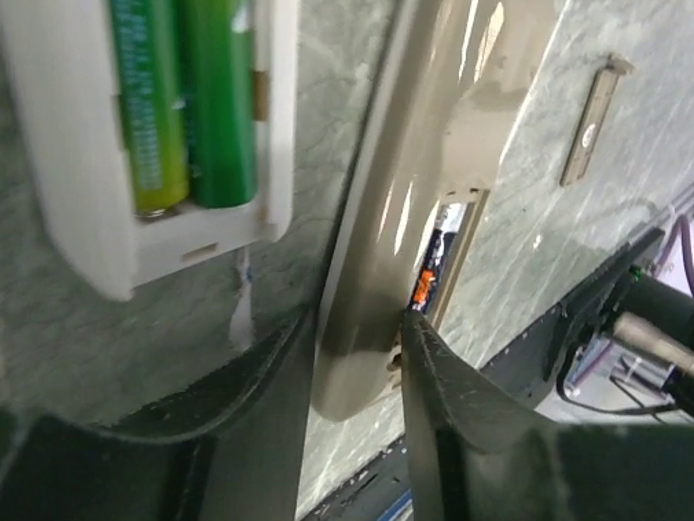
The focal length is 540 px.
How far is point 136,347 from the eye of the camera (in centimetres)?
11.6

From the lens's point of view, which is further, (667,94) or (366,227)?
(667,94)

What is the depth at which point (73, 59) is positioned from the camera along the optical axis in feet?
0.203

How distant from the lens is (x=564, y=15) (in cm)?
18.0

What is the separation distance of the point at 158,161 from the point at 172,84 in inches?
0.43

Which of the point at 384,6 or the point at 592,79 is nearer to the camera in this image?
the point at 384,6

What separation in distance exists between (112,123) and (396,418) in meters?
0.199

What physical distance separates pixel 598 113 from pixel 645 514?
24.4 centimetres

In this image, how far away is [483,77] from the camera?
0.123 metres

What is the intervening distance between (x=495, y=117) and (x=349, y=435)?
135 millimetres

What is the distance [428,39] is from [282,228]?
5.0 cm

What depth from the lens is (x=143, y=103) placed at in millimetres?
71

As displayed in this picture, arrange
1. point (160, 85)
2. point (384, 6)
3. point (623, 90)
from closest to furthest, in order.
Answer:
point (160, 85) < point (384, 6) < point (623, 90)

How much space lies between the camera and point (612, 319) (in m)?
0.419

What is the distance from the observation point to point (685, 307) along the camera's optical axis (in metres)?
0.390

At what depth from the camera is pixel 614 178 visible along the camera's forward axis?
12.38 inches

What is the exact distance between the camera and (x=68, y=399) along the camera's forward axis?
0.360ft

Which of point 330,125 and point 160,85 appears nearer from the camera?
point 160,85

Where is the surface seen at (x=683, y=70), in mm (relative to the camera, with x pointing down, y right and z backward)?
(-118, 210, -319)

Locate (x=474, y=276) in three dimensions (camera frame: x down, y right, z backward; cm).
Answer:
(0.7, 5.5, -22.9)

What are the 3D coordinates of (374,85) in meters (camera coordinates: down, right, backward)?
(-0.042, 0.007, -0.130)

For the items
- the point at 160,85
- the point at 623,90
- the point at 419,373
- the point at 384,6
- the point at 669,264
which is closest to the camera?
the point at 160,85

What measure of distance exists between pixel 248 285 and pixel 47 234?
49mm
